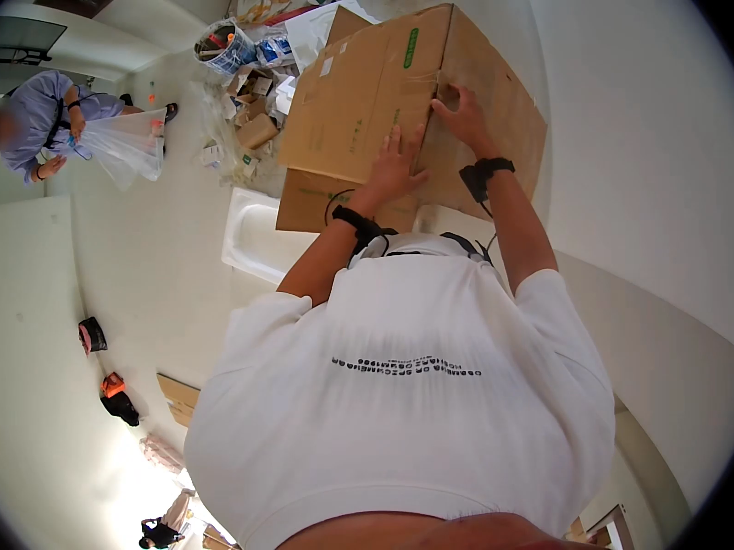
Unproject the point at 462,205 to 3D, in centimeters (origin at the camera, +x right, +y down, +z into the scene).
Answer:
(23.2, -16.4, 63.7)

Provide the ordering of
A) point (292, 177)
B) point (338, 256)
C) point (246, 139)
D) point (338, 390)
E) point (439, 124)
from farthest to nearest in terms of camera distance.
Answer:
1. point (246, 139)
2. point (292, 177)
3. point (439, 124)
4. point (338, 256)
5. point (338, 390)

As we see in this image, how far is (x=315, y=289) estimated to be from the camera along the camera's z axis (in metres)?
0.417

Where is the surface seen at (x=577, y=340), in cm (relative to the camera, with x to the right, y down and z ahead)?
(22.5, 7.2, 23.5)

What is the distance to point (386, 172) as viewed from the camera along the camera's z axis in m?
0.474

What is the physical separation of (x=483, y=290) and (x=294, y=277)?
0.905ft

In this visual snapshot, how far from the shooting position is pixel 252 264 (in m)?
1.565

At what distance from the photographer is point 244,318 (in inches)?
14.53

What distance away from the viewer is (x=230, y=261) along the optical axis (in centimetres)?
158.2

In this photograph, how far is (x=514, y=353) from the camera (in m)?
0.254

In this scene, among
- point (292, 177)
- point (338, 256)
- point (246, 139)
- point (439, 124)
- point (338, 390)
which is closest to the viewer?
point (338, 390)

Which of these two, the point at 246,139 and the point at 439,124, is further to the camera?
the point at 246,139

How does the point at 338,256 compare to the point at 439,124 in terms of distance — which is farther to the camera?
the point at 439,124

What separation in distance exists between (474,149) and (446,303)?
0.279 m

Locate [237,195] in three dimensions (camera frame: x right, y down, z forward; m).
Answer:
(-0.711, -0.432, 1.394)

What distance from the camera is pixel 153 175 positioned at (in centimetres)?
110.5

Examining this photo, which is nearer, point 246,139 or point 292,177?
point 292,177

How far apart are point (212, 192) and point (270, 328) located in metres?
1.546

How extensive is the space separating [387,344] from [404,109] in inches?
18.92

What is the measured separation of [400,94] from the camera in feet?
1.716

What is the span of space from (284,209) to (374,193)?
60.7cm

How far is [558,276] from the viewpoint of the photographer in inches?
12.42

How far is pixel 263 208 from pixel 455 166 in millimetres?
1309
